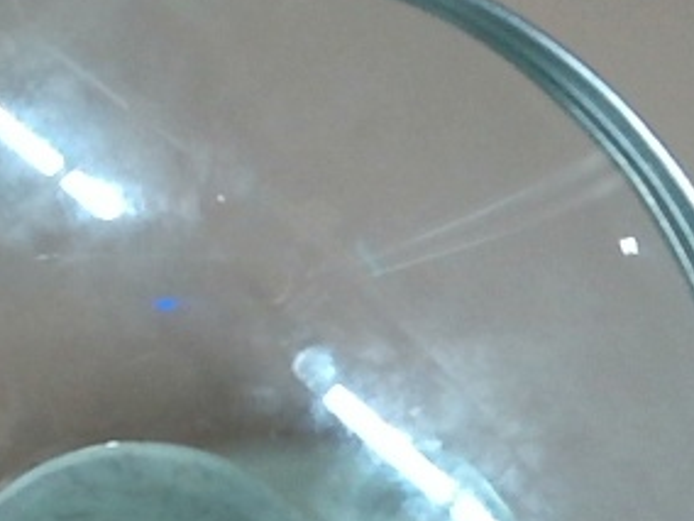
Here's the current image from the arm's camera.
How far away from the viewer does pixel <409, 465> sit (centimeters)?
23.1 cm or so.
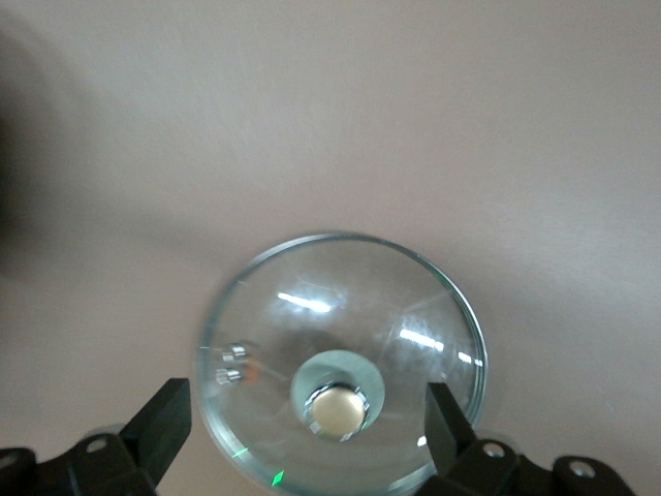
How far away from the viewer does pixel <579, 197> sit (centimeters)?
31.5 cm or so.
